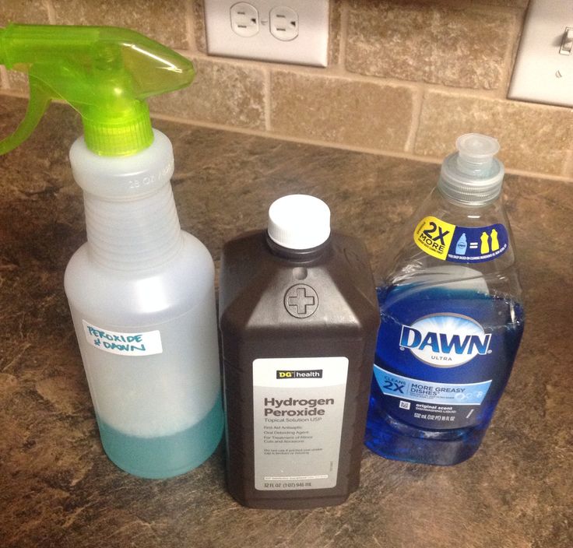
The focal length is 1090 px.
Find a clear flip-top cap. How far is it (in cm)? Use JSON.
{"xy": [472, 170], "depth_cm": 66.7}
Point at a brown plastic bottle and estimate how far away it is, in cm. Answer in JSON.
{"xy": [296, 358], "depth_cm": 66.0}
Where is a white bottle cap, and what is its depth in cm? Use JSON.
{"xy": [299, 222], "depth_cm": 64.2}
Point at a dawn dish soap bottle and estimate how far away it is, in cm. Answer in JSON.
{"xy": [447, 316], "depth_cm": 69.7}
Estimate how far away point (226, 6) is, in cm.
91.9
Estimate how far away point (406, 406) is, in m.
0.737
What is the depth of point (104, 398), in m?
0.724
